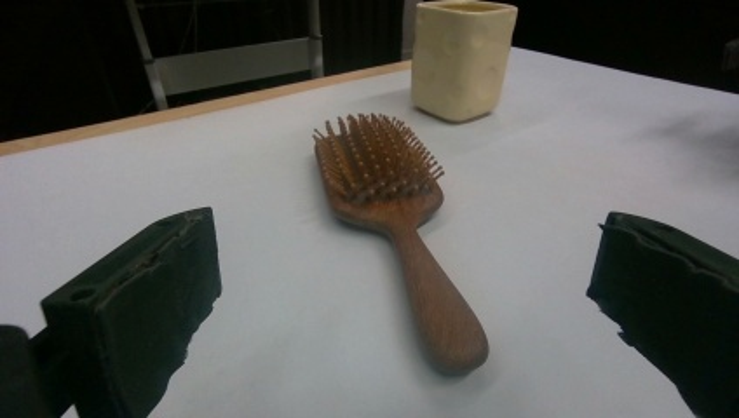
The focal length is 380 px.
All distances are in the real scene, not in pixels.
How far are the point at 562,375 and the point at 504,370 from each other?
2.6 cm

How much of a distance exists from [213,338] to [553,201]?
25.3 centimetres

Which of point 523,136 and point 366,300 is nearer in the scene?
point 366,300

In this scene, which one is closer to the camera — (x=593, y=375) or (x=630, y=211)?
(x=593, y=375)

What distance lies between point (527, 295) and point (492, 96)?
26.7 centimetres

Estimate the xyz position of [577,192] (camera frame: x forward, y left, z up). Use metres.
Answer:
(0.301, -0.167, 0.014)

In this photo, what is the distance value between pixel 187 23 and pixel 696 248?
7.139 ft

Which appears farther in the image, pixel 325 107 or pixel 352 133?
pixel 325 107

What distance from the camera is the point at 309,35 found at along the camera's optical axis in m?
1.80

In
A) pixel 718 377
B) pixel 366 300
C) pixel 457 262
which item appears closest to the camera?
pixel 718 377

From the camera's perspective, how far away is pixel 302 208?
0.28 meters

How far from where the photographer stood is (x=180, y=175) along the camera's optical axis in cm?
31.8

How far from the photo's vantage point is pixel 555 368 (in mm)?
177

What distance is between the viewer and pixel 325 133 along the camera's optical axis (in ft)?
1.27

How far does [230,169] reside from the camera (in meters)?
0.33

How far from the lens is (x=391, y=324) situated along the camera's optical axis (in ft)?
0.64

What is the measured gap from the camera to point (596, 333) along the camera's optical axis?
0.633 feet

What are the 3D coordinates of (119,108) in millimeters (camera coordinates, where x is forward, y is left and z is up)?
(1523, 1014, 409)

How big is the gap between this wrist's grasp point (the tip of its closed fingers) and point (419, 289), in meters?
0.09

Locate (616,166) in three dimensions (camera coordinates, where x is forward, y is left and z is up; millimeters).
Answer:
(338, -221, 39)

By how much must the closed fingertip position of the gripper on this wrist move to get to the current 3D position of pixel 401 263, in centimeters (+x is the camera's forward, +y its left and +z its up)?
(10.1, -0.9, -2.3)

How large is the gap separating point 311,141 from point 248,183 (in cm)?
8.9

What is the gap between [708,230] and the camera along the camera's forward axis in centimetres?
26.3

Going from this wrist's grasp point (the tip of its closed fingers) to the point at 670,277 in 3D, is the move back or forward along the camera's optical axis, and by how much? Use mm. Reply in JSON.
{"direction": "back", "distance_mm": 45}

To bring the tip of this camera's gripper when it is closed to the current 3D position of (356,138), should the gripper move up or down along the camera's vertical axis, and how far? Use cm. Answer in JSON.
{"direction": "up", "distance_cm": 6.3}

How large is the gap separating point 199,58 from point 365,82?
1390 mm

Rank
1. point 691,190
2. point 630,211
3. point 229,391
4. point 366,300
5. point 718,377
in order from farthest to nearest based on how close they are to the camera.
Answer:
1. point 691,190
2. point 630,211
3. point 366,300
4. point 229,391
5. point 718,377
